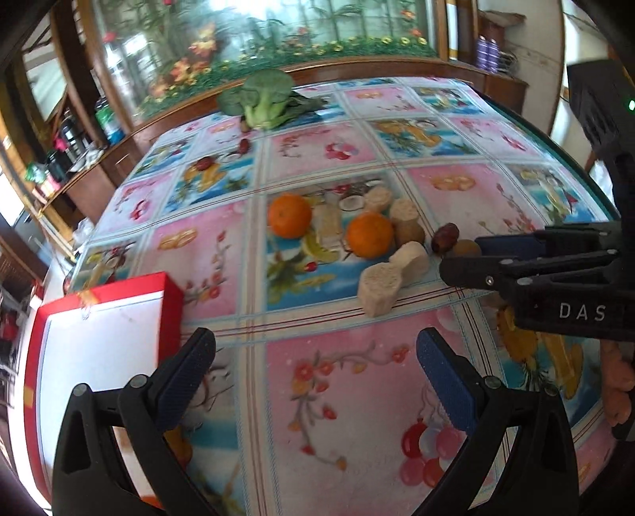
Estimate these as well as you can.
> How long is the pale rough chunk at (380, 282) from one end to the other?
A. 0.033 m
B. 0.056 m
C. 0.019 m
A
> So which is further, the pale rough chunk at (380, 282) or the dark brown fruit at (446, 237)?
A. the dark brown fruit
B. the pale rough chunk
A
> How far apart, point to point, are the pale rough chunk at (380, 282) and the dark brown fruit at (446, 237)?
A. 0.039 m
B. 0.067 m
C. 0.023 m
B
